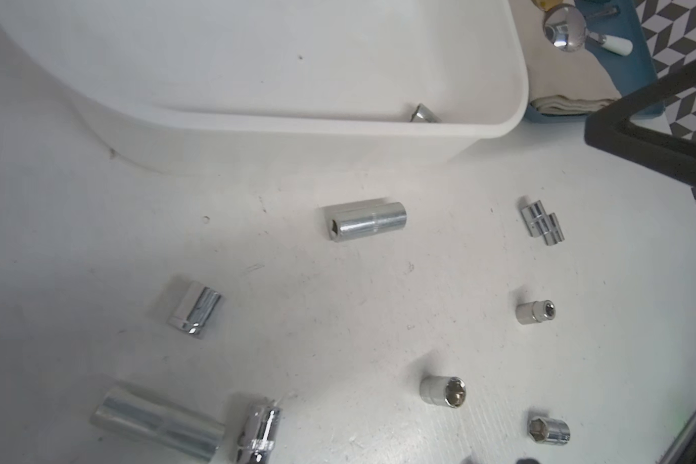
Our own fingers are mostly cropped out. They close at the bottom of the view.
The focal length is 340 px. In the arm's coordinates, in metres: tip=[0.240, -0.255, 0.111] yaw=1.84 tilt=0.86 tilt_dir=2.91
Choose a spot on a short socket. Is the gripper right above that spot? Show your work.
Short socket: at (258, 432)
Where the gripper would land: (282, 419)
Gap right in the picture ~ -0.014 m
Gap up in the picture ~ -0.002 m
Picture right, in the arm's axes = (cos(yaw), sin(yaw)) = (cos(1.84), sin(1.84)) = (-0.266, 0.964)
Picture up, in the arm's axes = (-sin(yaw), cos(yaw)) = (-0.964, -0.266)
Move = gap right * picture right + gap up * picture up = -0.014 * (-0.266, 0.964) + (-0.002) * (-0.964, -0.266) = (0.006, -0.013) m
New position = tip + move = (0.240, -0.255) + (0.006, -0.013) = (0.246, -0.268) m
Length of the move = sqrt(0.006**2 + (-0.013)**2) = 0.014 m
Lined up (within 0.02 m)? 0.014 < 0.02, so yes
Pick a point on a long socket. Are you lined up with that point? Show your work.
Long socket: at (157, 427)
Where the gripper would land: (282, 419)
Gap right in the picture ~ -0.054 m
Gap up in the picture ~ 0.003 m
Picture right, in the arm's axes = (cos(yaw), sin(yaw)) = (cos(1.84), sin(1.84)) = (-0.266, 0.964)
Picture up, in the arm's axes = (-sin(yaw), cos(yaw)) = (-0.964, -0.266)
Move = gap right * picture right + gap up * picture up = -0.054 * (-0.266, 0.964) + 0.003 * (-0.964, -0.266) = (0.011, -0.053) m
New position = tip + move = (0.240, -0.255) + (0.011, -0.053) = (0.251, -0.308) m
Length of the move = sqrt(0.011**2 + (-0.053)**2) = 0.054 m
Lined up (within 0.02 m)? 0.054 >= 0.02, so no
